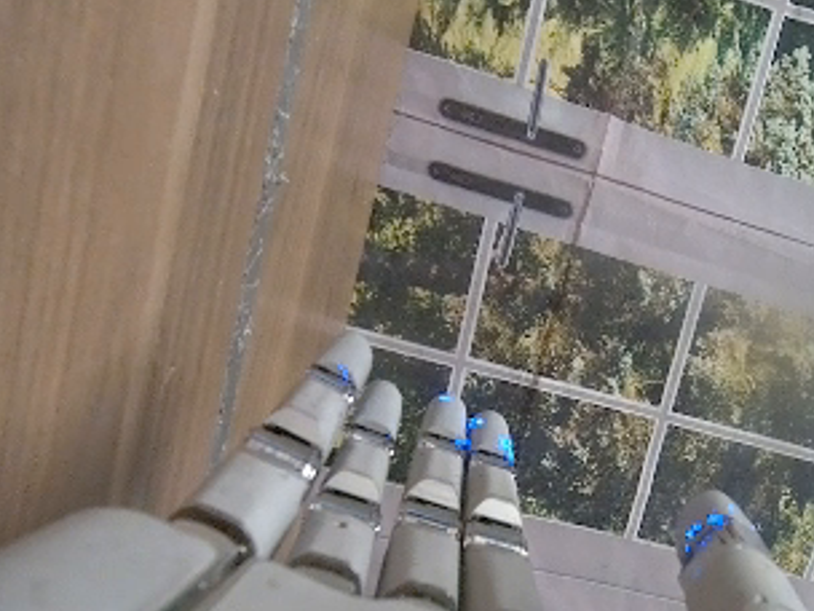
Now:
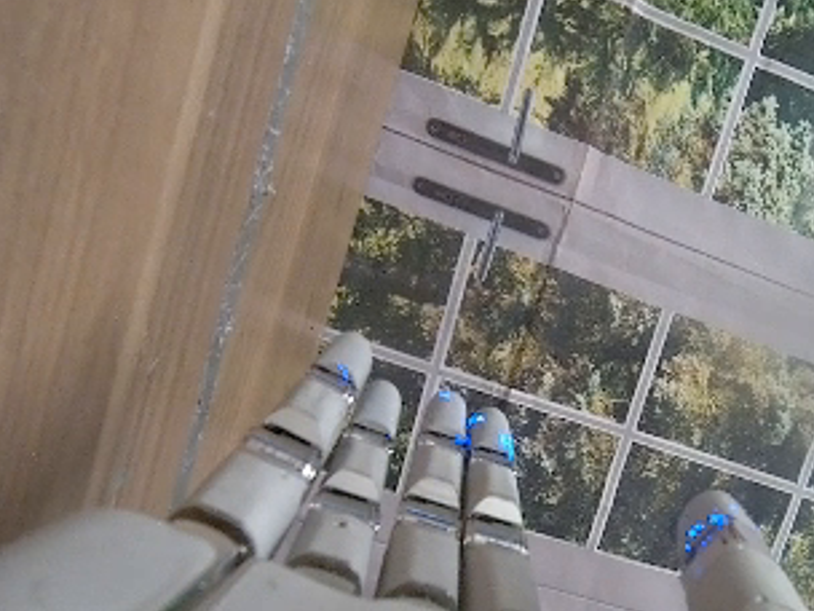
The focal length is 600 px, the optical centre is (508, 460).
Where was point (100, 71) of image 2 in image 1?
[85, 41]
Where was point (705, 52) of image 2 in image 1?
[730, 4]
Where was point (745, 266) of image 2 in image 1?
[782, 231]
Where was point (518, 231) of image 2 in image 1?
[539, 211]
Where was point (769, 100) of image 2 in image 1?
[801, 51]
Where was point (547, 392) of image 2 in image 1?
[577, 378]
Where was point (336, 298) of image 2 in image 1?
[355, 294]
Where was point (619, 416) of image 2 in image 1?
[654, 398]
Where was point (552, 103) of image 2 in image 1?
[569, 72]
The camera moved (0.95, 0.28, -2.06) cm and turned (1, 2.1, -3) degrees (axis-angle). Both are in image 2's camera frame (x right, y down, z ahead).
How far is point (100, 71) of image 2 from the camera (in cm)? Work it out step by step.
Same point in image 1: (85, 41)
Lens distortion: small, but non-square pixels can throw off triangulation
Estimated depth ≈ 14.7 cm
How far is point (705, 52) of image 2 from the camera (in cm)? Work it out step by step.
Same point in image 1: (730, 4)
Lens distortion: small, but non-square pixels can throw off triangulation
Estimated depth ≈ 52.7 cm
